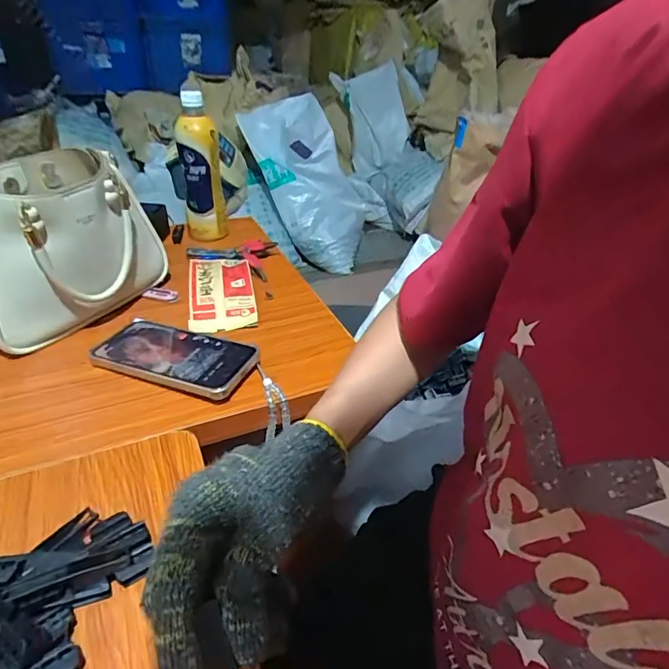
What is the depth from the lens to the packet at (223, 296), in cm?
60.7
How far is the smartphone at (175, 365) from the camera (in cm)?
49.2
